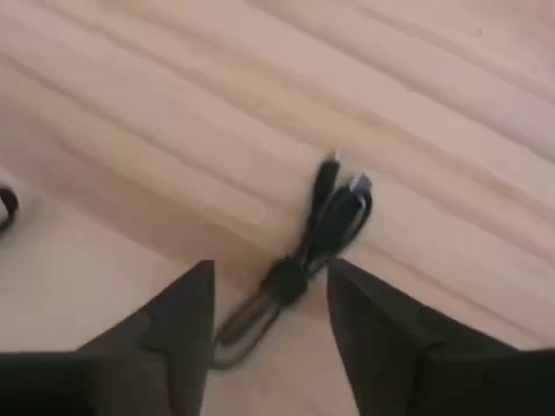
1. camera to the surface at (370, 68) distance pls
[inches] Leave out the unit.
8
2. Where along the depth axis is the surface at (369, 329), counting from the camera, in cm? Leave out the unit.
8
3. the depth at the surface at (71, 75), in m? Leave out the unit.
0.19
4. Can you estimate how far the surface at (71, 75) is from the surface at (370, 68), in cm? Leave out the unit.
16
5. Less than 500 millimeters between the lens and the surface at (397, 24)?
yes
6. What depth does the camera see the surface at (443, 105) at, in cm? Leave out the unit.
21
